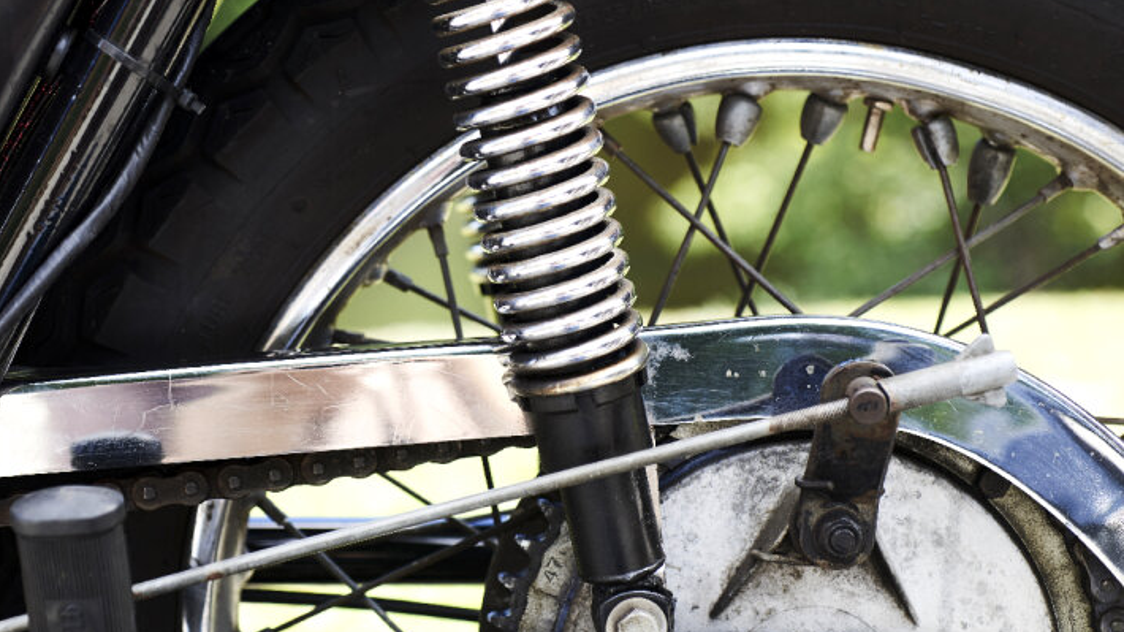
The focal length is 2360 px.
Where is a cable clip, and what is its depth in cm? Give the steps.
Pixel: (149, 75)
Edges: (86, 32), (203, 111)
Size in pixels = √((203 − 86)² + (111 − 32)²) = 141 px
Physical size ≈ 4.9 cm
Distance from the camera = focal length × physical size / size in pixels = 2360 × 4.9 / 141 = 82.0 cm
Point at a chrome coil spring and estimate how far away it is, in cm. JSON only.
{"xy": [515, 83], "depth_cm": 79.4}
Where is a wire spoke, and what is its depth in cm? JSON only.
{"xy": [383, 580], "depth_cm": 101.6}
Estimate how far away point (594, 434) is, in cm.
80.4
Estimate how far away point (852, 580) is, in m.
0.877
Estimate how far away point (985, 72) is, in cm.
89.6
